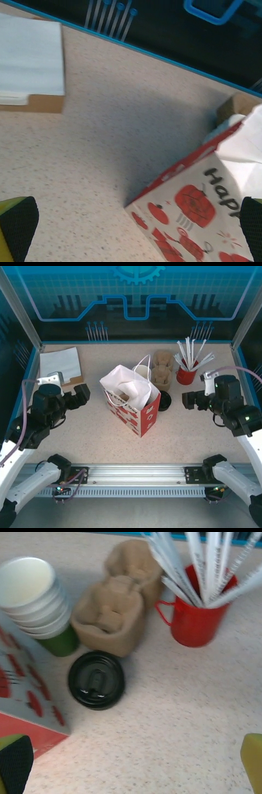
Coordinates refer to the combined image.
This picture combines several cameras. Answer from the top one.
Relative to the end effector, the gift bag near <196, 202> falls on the right.
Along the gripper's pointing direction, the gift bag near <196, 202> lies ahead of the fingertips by 9 centimeters.
